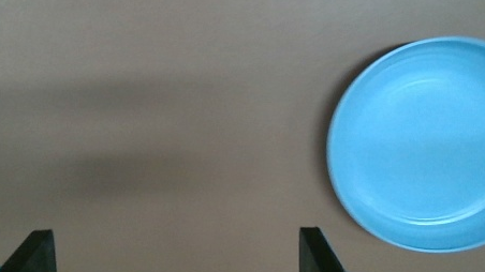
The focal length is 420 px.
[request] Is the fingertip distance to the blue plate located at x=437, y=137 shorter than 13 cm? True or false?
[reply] false
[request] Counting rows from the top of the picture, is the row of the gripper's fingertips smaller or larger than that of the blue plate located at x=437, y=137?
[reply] larger
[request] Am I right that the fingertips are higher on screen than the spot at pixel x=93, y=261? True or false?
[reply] true
